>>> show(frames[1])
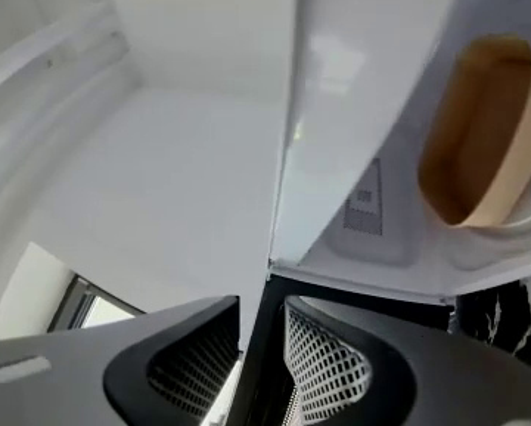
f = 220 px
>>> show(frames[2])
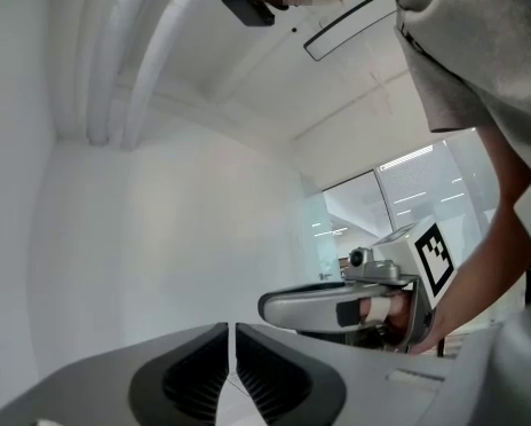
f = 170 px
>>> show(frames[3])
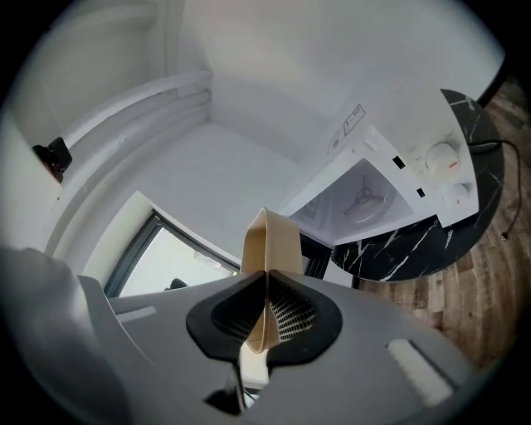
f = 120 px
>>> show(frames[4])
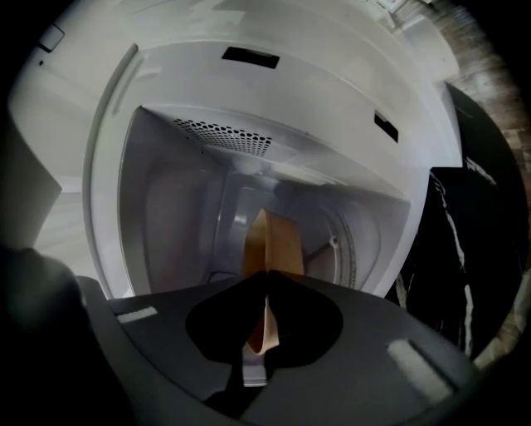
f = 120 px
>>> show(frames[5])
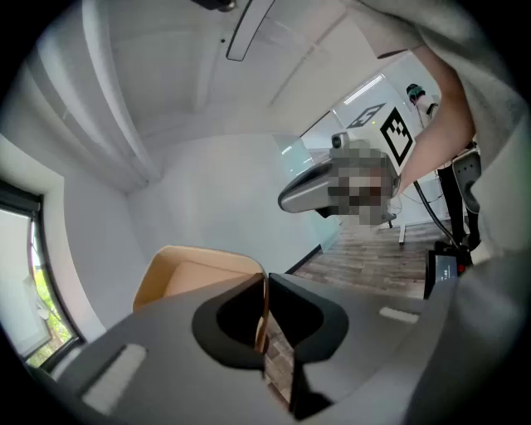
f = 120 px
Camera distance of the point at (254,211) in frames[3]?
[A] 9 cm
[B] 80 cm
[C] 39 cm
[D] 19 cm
B

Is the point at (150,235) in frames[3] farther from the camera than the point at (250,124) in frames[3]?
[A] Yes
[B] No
B

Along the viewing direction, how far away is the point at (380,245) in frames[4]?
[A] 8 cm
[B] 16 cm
A

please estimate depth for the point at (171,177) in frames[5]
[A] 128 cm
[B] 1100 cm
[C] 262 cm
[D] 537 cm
A

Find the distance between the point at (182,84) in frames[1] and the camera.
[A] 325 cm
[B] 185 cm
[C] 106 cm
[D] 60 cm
C

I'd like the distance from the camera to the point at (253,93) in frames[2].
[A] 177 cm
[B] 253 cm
A

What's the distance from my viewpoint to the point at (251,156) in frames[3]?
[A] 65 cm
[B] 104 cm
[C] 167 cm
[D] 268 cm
B

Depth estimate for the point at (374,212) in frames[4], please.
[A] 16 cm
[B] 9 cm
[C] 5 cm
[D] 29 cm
B

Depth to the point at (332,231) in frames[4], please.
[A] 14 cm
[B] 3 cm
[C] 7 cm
A

